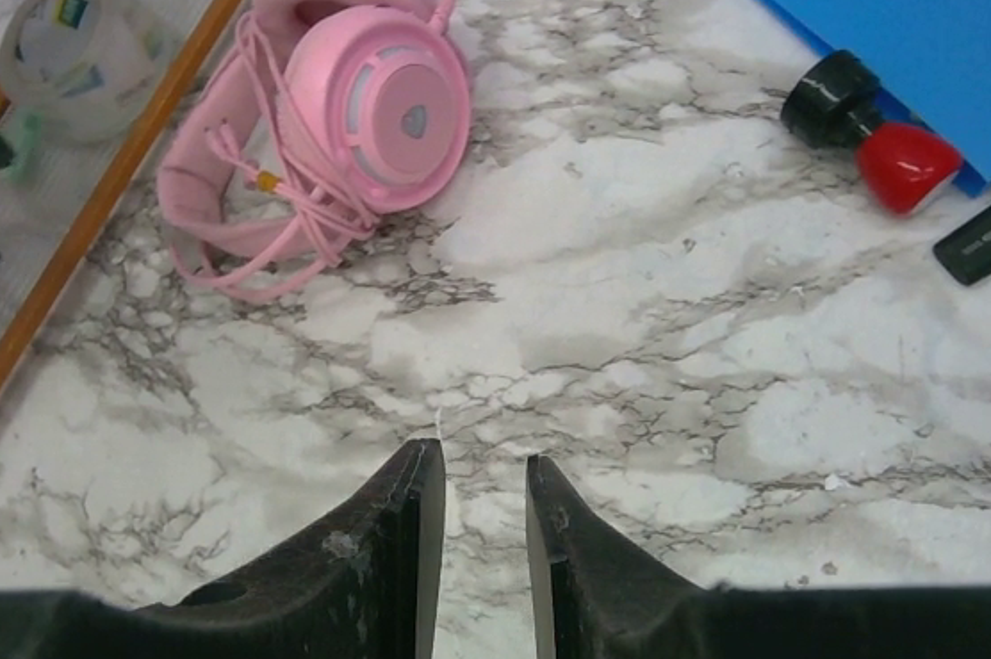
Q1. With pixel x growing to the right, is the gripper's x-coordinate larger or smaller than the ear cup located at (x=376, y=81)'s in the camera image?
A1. larger

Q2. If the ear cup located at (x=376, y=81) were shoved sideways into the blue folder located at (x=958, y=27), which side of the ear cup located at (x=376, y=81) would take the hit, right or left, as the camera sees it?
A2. right

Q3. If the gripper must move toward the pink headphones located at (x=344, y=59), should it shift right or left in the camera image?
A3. left

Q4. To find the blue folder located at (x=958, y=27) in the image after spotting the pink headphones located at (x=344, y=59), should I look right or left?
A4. right

